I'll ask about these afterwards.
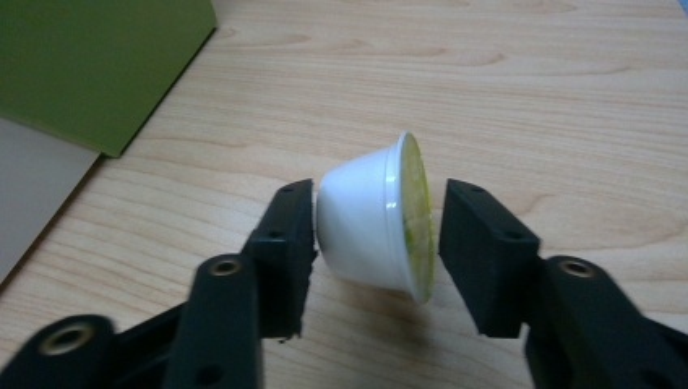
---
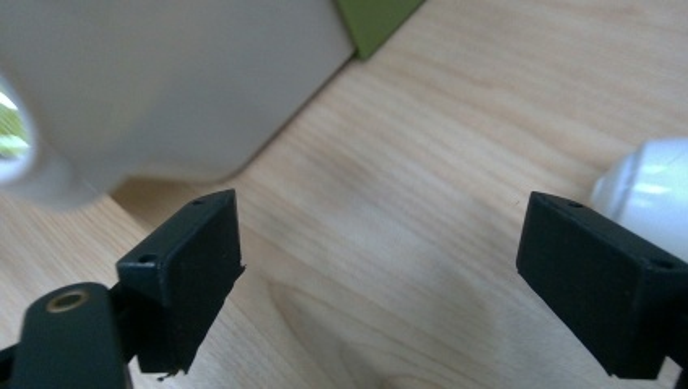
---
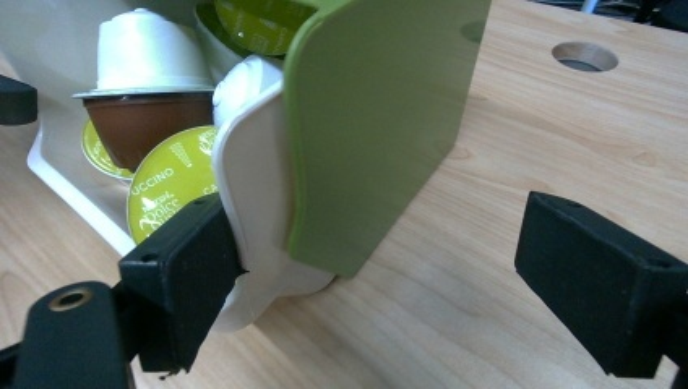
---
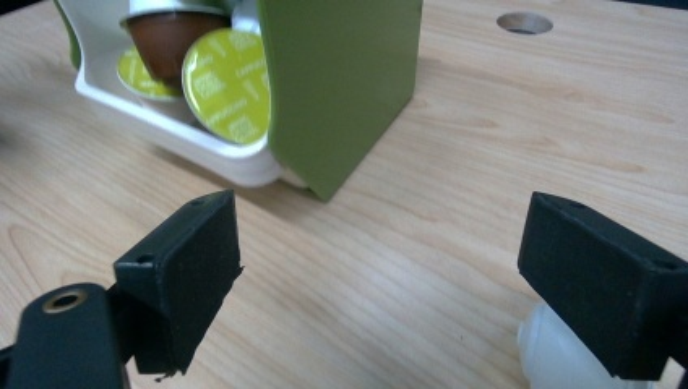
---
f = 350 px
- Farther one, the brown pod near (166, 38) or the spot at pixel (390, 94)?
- The spot at pixel (390, 94)
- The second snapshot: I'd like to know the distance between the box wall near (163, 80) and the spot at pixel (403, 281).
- 93 mm
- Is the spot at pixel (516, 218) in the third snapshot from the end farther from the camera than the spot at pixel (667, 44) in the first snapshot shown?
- No
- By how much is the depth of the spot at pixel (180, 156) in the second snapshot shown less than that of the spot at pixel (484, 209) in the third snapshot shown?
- 87 mm
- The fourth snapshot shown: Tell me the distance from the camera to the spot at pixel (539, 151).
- 217 mm
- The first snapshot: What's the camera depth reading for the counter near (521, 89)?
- 181 mm
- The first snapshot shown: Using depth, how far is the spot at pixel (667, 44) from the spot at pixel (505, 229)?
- 214 mm
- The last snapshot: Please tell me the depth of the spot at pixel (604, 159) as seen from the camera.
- 210 mm
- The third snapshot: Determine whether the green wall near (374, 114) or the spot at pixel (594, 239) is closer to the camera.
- The spot at pixel (594, 239)
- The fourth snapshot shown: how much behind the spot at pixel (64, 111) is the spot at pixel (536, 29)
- 64 mm
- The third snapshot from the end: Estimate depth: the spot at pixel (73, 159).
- 81 mm
